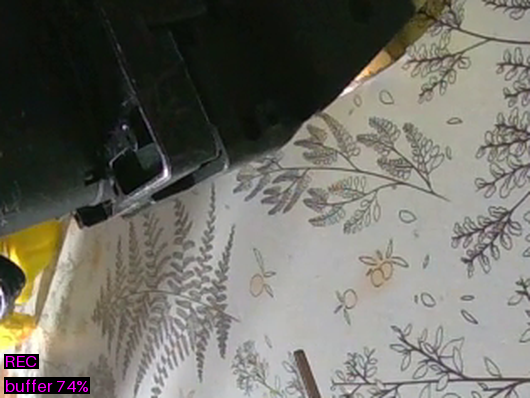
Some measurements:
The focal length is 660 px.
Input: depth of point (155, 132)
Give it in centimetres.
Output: 10.6 centimetres.
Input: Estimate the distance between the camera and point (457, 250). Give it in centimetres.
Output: 15.3 centimetres.
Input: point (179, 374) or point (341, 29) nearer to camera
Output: Point (341, 29).
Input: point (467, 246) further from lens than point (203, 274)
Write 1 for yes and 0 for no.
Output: 0
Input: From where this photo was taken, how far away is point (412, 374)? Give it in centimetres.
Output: 15.8 centimetres.
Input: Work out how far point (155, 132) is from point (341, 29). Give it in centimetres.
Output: 4.5 centimetres.
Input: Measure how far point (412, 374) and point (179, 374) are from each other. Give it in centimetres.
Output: 13.5 centimetres.
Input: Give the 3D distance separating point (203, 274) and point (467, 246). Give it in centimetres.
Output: 13.7 centimetres.
